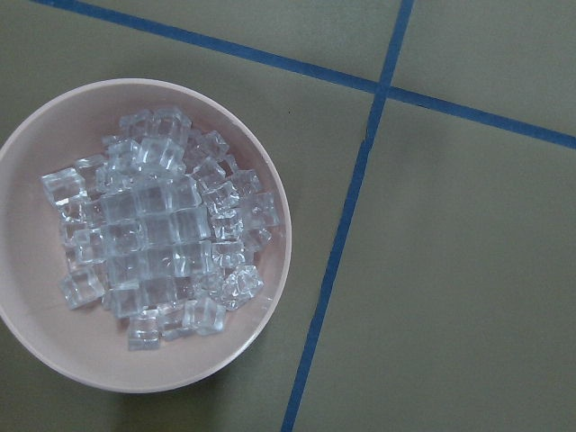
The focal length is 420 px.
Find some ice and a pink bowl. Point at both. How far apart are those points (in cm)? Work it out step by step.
Ice: at (81, 287), depth ≈ 31.8 cm
Pink bowl: at (81, 344), depth ≈ 30.0 cm
Offset in the image plane ≈ 3.9 cm
Depth offset = 31.8 − 30.0 = 1.8 cm
Distance = √(offset in the image plane² + depth offset²) = √(3.9² + 1.8²) = 4.3 cm
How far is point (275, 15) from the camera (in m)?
0.352
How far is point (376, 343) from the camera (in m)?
0.364
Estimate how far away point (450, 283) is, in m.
0.361
